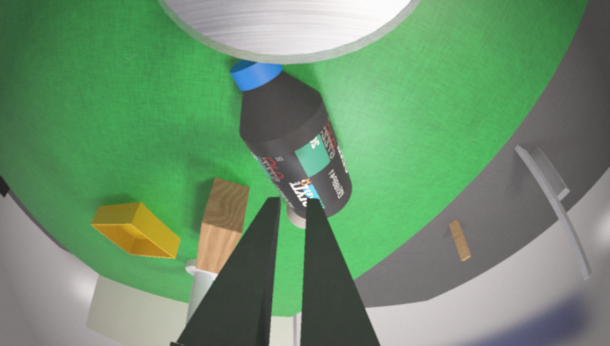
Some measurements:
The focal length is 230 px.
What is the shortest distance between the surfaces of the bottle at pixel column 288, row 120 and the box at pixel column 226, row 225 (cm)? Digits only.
5.2

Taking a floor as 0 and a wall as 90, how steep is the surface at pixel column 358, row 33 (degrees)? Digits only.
1

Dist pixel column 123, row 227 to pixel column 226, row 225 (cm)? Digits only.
31.6

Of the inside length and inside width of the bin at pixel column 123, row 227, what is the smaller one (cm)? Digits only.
10.9

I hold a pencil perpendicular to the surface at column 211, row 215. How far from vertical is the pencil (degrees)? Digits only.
90

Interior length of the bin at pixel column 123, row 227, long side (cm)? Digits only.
13.0

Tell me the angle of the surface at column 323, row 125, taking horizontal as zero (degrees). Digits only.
62

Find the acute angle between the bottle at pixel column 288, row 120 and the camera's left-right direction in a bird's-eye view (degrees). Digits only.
70

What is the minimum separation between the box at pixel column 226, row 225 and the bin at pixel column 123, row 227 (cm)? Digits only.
5.9

